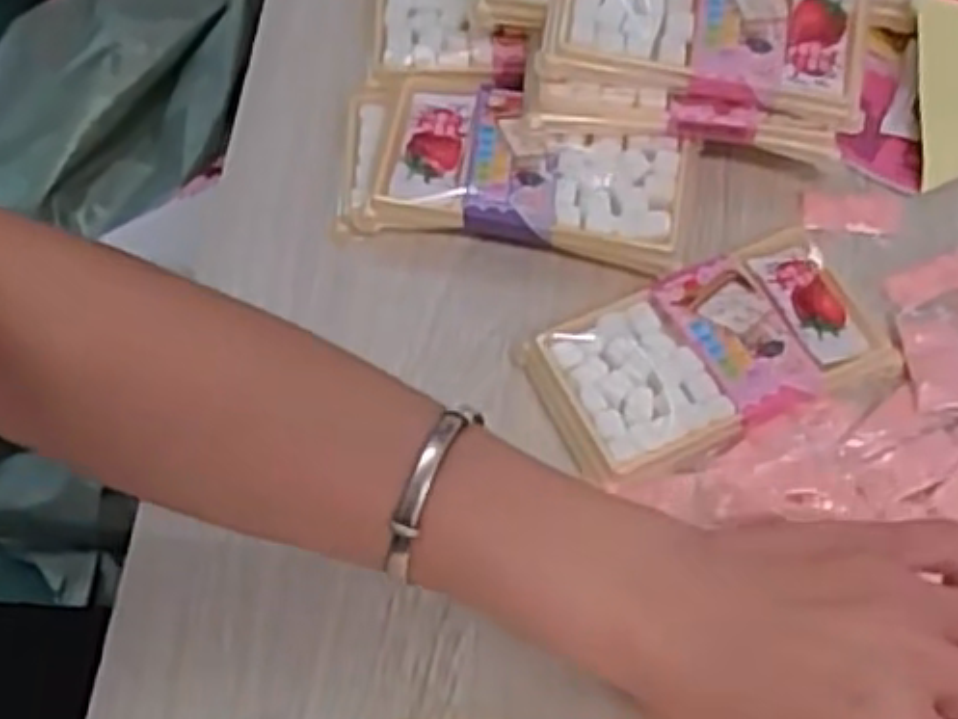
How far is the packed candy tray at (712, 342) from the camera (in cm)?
47.9
